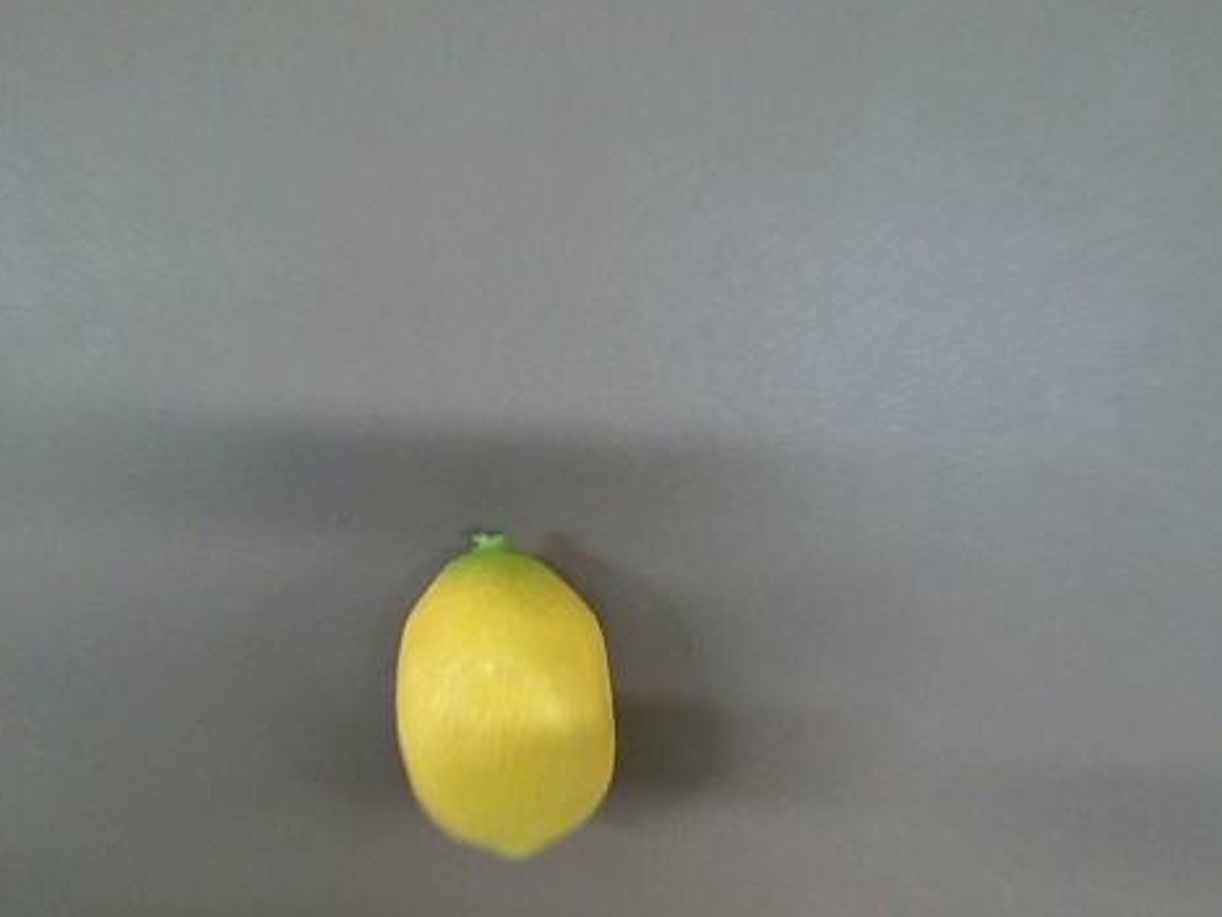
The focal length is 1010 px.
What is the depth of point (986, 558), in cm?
29.9
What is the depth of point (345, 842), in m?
0.33
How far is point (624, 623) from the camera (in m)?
0.31
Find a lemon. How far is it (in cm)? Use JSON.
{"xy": [504, 678], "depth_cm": 26.9}
